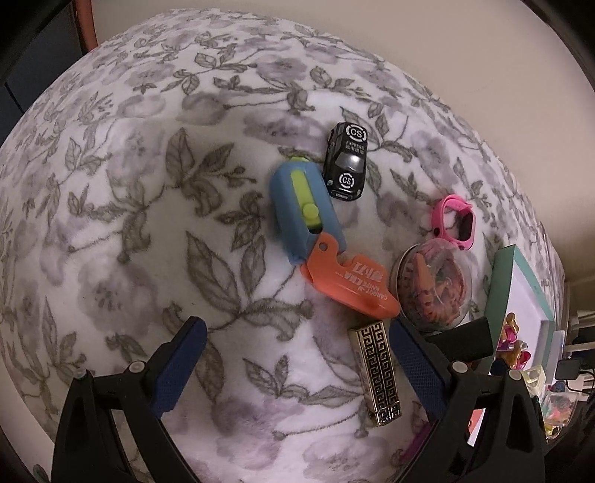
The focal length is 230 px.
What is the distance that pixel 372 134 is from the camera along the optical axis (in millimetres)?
198

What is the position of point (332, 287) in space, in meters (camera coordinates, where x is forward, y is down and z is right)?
(0.134, 0.019, 0.021)

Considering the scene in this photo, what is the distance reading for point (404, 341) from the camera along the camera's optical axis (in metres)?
0.096

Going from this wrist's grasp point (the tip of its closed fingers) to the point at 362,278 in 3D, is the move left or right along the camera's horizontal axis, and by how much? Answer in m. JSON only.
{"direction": "right", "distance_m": 0.041}

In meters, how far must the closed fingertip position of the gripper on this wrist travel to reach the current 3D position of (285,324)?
0.016

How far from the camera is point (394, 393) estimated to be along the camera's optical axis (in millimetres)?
129

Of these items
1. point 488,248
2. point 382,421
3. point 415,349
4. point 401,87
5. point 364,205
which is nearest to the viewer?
point 415,349

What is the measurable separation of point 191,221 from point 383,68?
35.5cm

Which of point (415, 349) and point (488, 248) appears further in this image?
point (488, 248)

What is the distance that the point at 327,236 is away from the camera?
0.458 ft

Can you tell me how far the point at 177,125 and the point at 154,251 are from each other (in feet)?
0.359

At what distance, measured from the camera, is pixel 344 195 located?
0.163m

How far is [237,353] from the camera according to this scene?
0.132 metres

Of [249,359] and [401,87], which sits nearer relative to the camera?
[249,359]

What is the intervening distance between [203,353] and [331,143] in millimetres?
184

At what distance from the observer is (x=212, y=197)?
0.152m

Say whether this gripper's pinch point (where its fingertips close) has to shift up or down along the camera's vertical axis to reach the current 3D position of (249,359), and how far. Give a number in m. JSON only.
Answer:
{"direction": "down", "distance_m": 0.031}

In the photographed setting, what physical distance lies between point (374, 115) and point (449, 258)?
0.169m

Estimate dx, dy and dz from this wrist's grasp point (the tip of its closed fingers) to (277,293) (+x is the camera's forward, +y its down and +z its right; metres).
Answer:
(0.015, -0.010, -0.012)

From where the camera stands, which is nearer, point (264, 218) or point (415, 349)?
point (415, 349)

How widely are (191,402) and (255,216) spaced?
13.6 cm

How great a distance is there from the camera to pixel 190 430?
4.33 inches

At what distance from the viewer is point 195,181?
15.1 cm

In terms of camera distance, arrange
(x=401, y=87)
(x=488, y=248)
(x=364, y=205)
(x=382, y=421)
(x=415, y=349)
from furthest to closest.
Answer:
(x=401, y=87) > (x=488, y=248) > (x=364, y=205) > (x=382, y=421) > (x=415, y=349)

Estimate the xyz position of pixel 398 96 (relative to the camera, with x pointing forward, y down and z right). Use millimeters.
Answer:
(231, -216, 138)

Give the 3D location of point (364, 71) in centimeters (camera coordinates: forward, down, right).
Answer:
(23.3, -25.8, 9.5)

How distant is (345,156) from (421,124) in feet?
0.527
